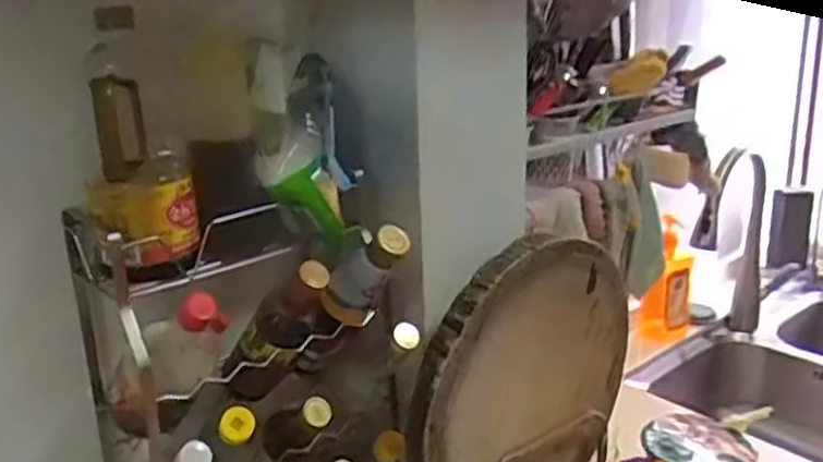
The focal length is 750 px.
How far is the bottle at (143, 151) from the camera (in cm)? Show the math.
Edge pixels: (113, 5), (151, 264)
Actual size ≈ 25.4 cm
Size in the image = √((151 − 113)² + (264 − 5)²) = 262 px
Distance = focal length × actual size ÷ size in the image = 750 × 25.4 ÷ 262 = 72.7 cm
